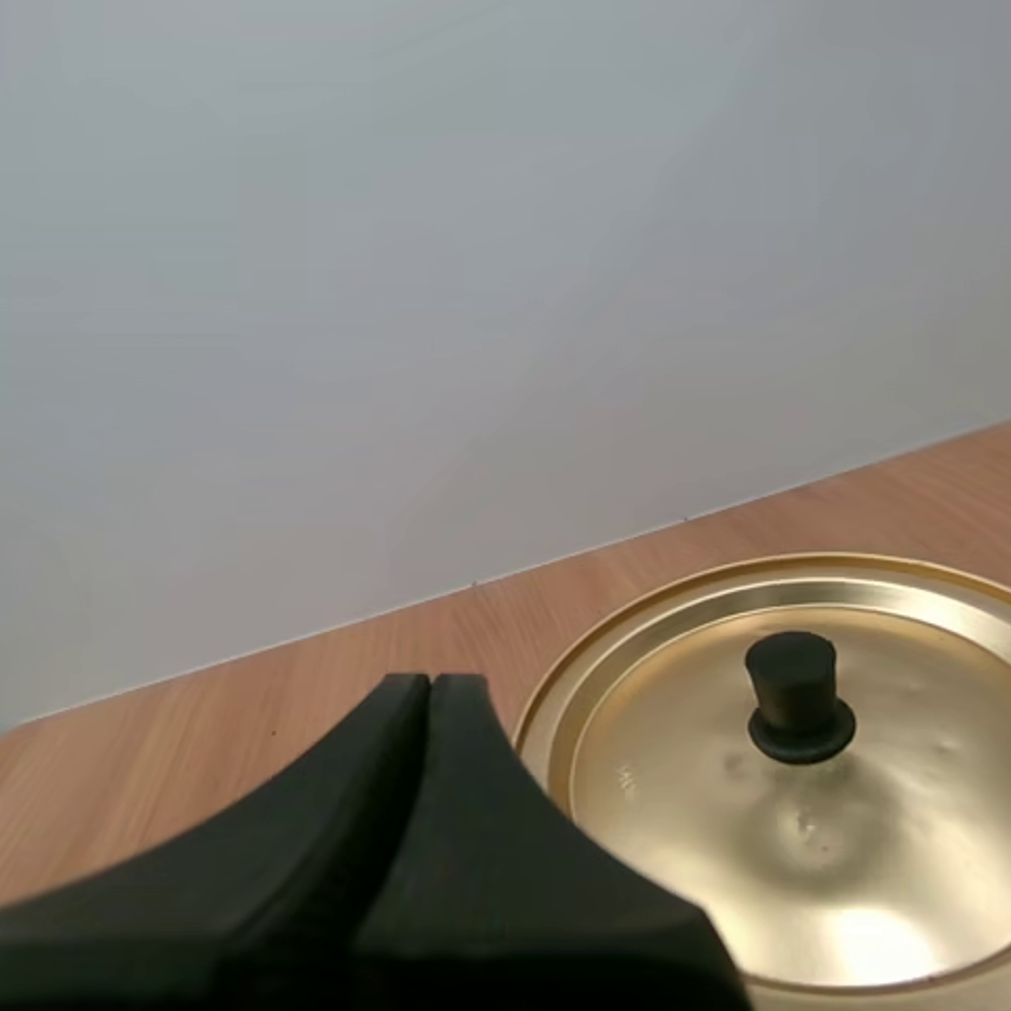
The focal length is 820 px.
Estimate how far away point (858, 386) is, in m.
0.498
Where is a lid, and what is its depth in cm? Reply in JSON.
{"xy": [950, 833], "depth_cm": 17.8}
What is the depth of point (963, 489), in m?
0.455
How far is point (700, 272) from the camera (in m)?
0.461
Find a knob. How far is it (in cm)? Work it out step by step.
Pixel: (799, 725)
Opposite edges: (798, 632), (802, 762)
Size in pixels = sqrt((802 - 798)^2 + (762 - 632)^2) = 130 px
Actual size: about 3.2 cm
Depth = focal length * actual size / size in pixels = 820 * 3.2 / 130 = 20.2 cm
